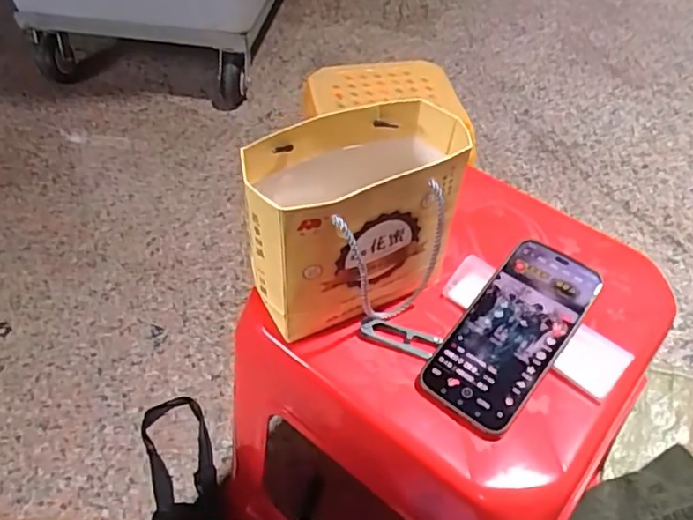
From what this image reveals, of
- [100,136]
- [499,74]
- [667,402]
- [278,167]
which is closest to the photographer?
[278,167]

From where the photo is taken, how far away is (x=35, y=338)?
102.4 cm

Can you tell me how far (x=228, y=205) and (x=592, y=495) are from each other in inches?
34.17

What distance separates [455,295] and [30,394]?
2.522 feet

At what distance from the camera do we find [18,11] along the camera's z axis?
1314 mm

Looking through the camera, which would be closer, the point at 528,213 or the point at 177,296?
the point at 528,213

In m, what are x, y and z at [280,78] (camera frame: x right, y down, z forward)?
(-0.173, -0.478, 1.579)

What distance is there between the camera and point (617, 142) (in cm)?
140.1

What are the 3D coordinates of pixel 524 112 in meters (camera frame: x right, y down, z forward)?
(0.434, -0.361, 1.463)

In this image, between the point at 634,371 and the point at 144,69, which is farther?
the point at 144,69

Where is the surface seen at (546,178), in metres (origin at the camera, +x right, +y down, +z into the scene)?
(0.443, -0.181, 1.327)

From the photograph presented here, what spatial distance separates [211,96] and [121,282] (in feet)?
1.927

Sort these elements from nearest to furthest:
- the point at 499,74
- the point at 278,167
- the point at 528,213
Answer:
1. the point at 278,167
2. the point at 528,213
3. the point at 499,74

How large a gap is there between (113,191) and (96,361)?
0.412m

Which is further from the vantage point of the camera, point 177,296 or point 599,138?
point 599,138

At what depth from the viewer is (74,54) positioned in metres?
1.518

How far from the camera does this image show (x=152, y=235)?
1.188 meters

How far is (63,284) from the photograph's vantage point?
3.616 feet

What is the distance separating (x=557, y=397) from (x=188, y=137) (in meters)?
1.120

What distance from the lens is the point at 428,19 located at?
174.0 centimetres

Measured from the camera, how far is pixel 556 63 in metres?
1.578

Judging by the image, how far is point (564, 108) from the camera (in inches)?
58.24

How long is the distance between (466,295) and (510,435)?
0.131m
